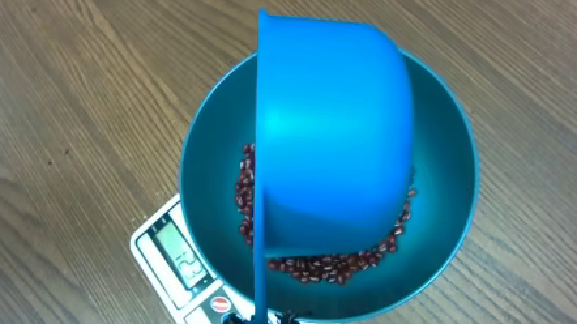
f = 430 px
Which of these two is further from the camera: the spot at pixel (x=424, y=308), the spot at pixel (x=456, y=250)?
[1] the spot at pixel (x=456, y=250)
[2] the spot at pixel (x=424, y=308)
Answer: [2] the spot at pixel (x=424, y=308)
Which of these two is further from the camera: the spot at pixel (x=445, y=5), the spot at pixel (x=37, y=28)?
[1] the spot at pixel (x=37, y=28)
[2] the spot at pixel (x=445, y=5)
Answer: [1] the spot at pixel (x=37, y=28)
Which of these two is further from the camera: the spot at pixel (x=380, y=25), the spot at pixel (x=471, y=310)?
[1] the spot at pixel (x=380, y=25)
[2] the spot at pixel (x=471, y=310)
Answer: [1] the spot at pixel (x=380, y=25)
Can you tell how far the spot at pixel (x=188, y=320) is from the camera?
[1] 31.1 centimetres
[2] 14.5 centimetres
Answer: [1] 31.1 centimetres
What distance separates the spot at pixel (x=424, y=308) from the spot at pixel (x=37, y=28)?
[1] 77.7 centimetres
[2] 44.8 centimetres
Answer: [2] 44.8 centimetres
